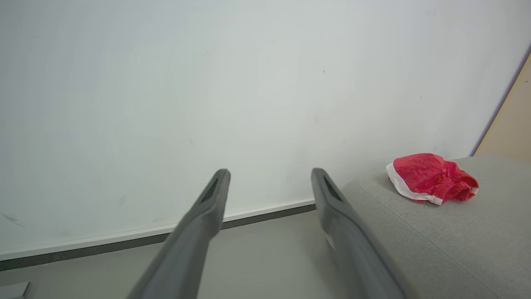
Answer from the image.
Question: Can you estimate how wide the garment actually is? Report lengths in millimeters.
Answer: 112

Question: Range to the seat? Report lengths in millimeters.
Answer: 407

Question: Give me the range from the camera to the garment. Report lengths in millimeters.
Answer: 462

